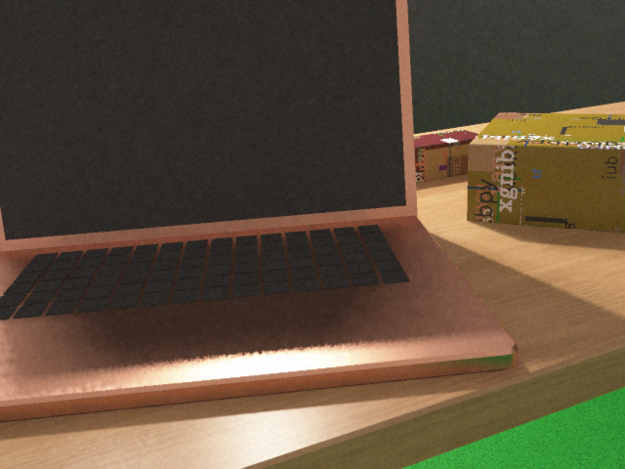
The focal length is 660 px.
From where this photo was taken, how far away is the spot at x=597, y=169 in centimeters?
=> 50 cm
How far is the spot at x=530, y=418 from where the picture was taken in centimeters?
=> 34 cm
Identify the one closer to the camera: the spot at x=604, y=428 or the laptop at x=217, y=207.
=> The laptop at x=217, y=207
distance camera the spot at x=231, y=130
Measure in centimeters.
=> 51 cm
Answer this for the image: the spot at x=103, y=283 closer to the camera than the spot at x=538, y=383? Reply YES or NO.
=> NO
